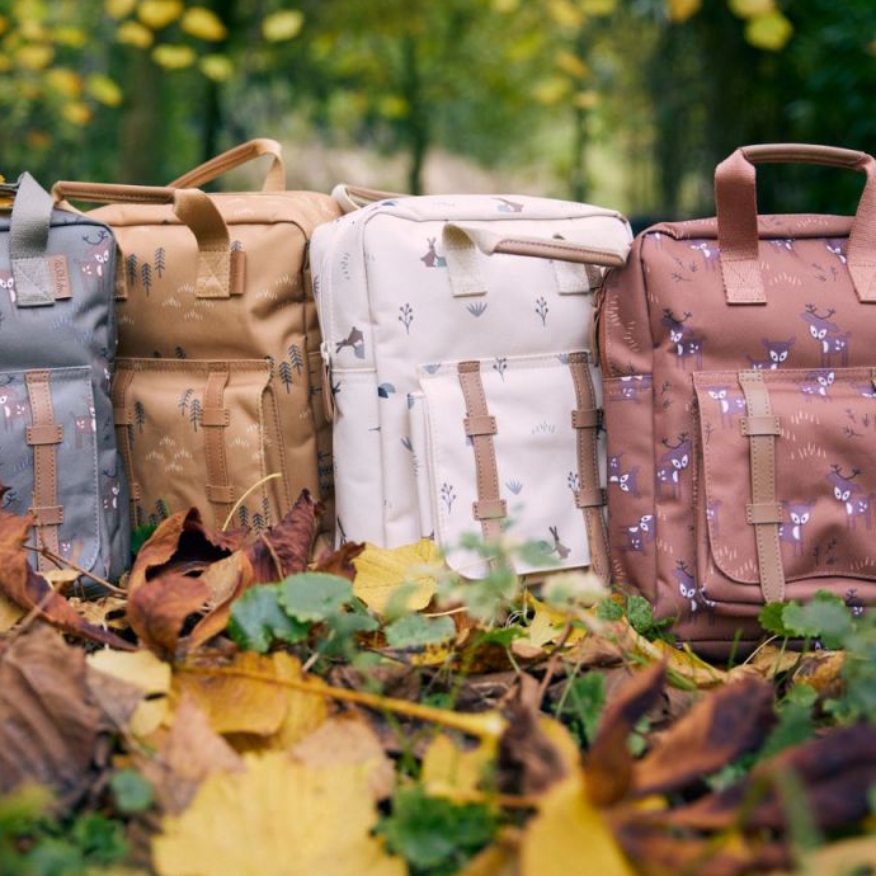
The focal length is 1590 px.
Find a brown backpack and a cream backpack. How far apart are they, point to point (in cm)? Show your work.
Brown backpack: pixel (215, 342), depth ≈ 134.9 cm
Cream backpack: pixel (467, 371), depth ≈ 129.3 cm
Gap in the image plane ≈ 21.3 cm
Depth gap = 134.9 - 129.3 = 5.6 cm
Total distance = √(gap in the image plane² + depth gap²) = √(21.3² + 5.6²) = 22.0 cm
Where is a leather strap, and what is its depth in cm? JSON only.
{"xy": [762, 486], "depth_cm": 120.2}
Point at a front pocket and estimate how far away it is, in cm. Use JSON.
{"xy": [516, 456], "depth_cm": 129.3}
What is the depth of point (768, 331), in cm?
121.7
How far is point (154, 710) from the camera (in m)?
0.97
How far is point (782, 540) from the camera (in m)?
1.20
